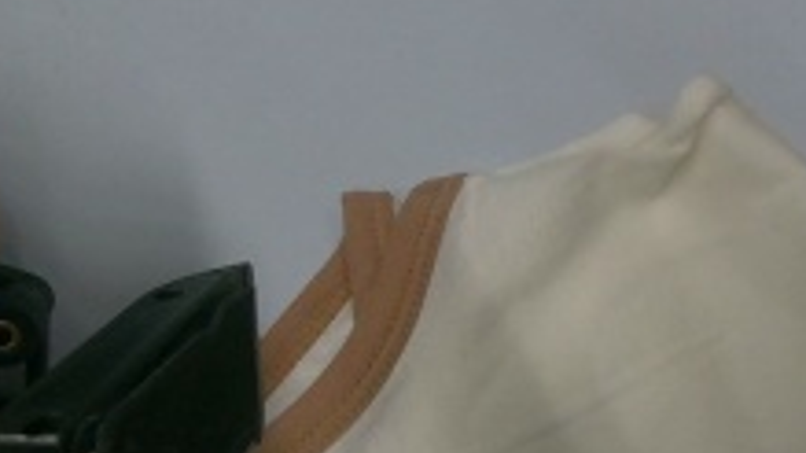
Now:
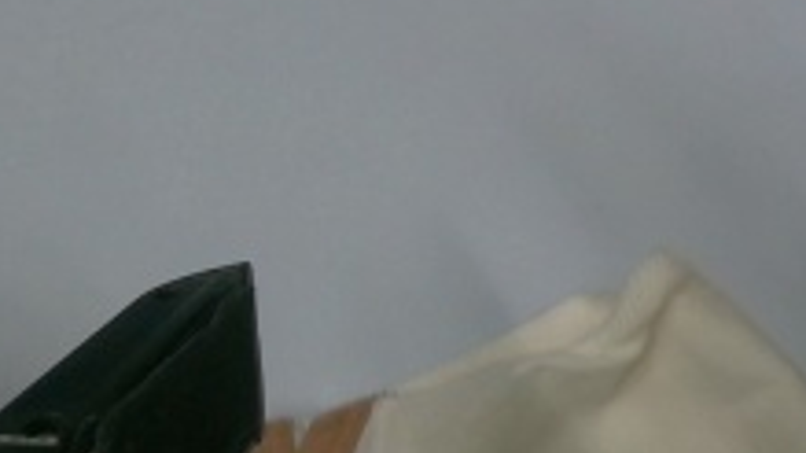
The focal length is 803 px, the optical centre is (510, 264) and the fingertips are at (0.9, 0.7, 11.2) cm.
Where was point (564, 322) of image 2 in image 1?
[621, 132]
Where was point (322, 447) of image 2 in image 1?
[420, 208]
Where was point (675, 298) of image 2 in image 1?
[716, 109]
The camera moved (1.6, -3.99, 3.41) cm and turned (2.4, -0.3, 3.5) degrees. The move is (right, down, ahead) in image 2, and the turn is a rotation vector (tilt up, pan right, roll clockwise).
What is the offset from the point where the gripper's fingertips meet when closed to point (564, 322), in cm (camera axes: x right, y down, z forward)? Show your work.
Same point in image 1: (621, 132)
Lens distortion: small
Without the rotation = (621, 132) rotated by (-2.4, 0.3, -3.5) degrees = (617, 160)
Disparity in y = 160 − 322 = -162 px
Pixels from centre = 160 − 264 = -104 px
Depth = (focal length × move down − pixels from centre × move ahead) ÷ disparity = (803 × (-3.99) − (-104) × 3.41) ÷ (-162) = (-3203.97 − (-354.64)) ÷ (-162) = -2849.33 ÷ (-162) = 17.6 cm
Right of the camera = (x − centre x) × depth ÷ focal length = (564 − 510) × 17.6 ÷ 803 = 1.2 cm
Down from the camera = (y − centre y) × depth ÷ focal length = (322 − 264) × 17.6 ÷ 803 = 1.3 cm
Offset = (right, down, depth) − fingertips = (1.2, 1.3, 17.6) − (0.9, 0.7, 11.2) = (0.3, 0.6, 6.4) cm
Between the fingers? no
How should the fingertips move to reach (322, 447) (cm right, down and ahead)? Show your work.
Same point in image 1: (420, 208)
Lens distortion: small
Without the rotation = (420, 208) rotated by (-2.4, 0.3, -3.5) degrees = (422, 247)
Disparity in y = 247 − 447 = -200 px
Pixels from centre = 247 − 264 = -17 px
Depth = (focal length × move down − pixels from centre × move ahead) ÷ disparity = (803 × (-3.99) − (-17) × 3.41) ÷ (-200) = (-3203.97 − (-57.97)) ÷ (-200) = -3146 ÷ (-200) = 15.7 cm
Right of the camera = (x − centre x) × depth ÷ focal length = (322 − 510) × 15.7 ÷ 803 = -3.7 cm
Down from the camera = (y − centre y) × depth ÷ focal length = (447 − 264) × 15.7 ÷ 803 = 3.6 cm
Offset = (right, down, depth) − fingertips = (-3.7, 3.6, 15.7) − (0.9, 0.7, 11.2) = (-4.6, 2.9, 4.5) cm
Between the fingers? no
